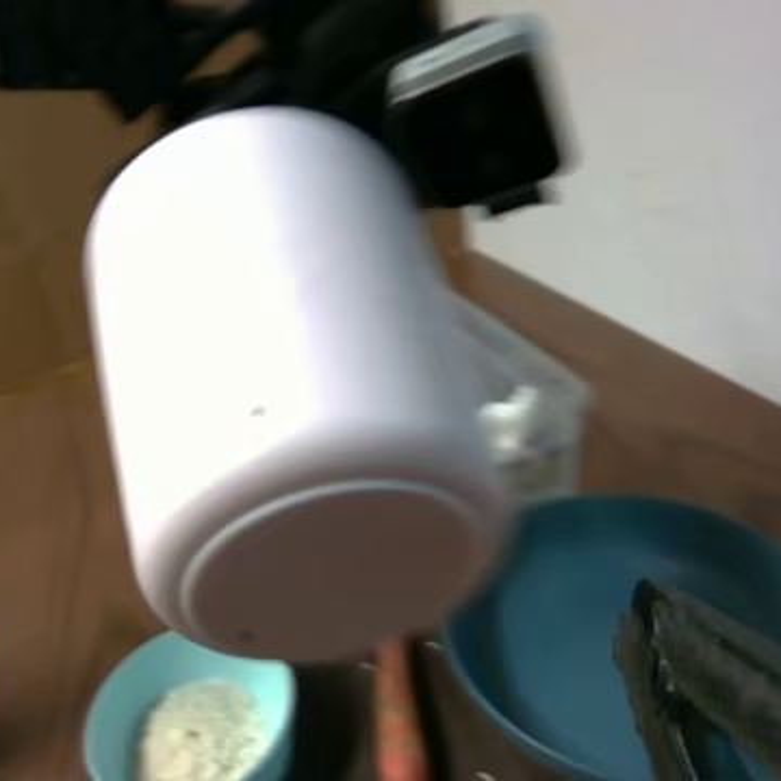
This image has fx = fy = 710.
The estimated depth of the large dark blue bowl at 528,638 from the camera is 0.438 metres.
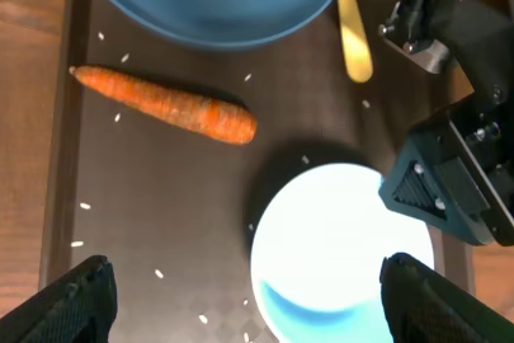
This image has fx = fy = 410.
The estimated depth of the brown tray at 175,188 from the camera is 0.287 metres.
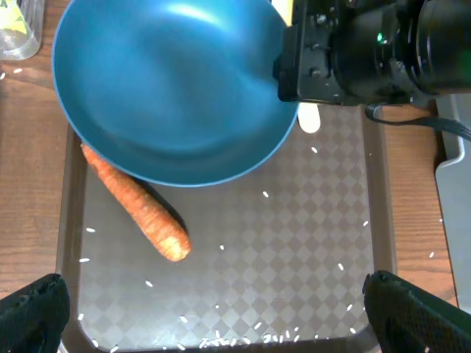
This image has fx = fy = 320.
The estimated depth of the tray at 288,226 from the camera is 0.300 metres.
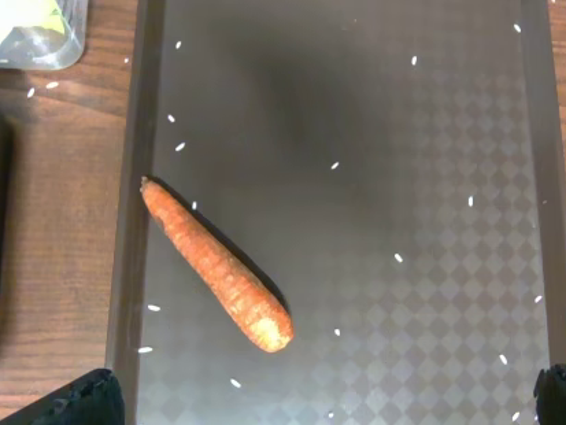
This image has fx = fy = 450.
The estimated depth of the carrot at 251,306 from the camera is 0.250 metres.
